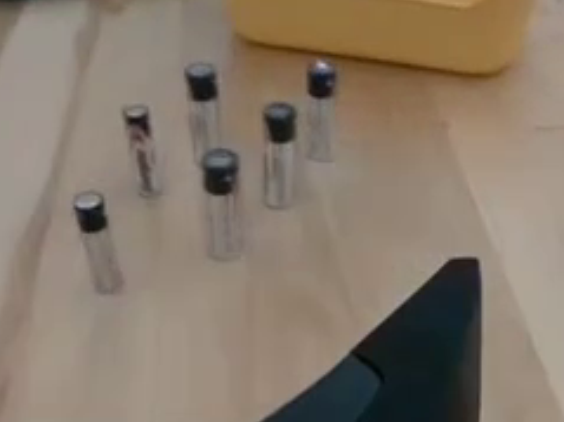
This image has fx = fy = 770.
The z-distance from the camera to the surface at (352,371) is 7.1 cm.
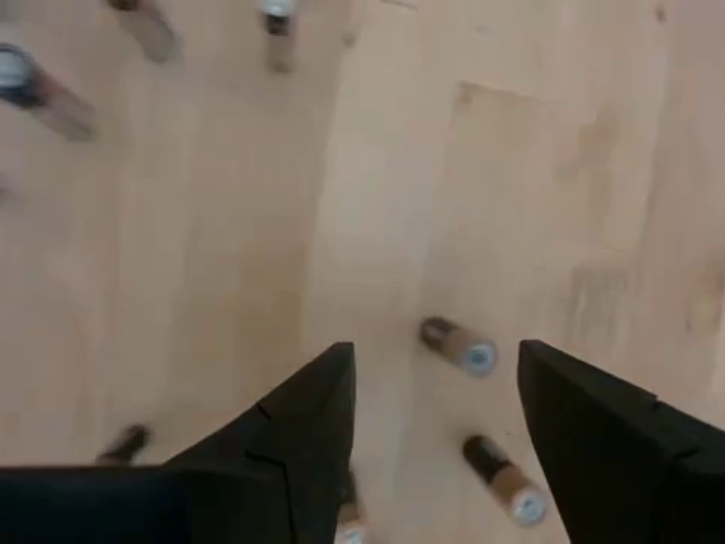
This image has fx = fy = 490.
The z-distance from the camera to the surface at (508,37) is 18.5 cm.
